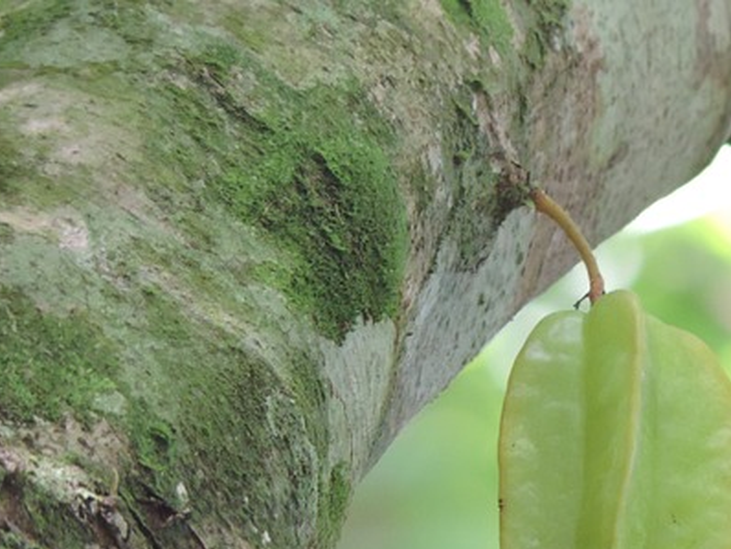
<question>Depth to the fruit stem, please.</question>
<answer>53 cm.</answer>
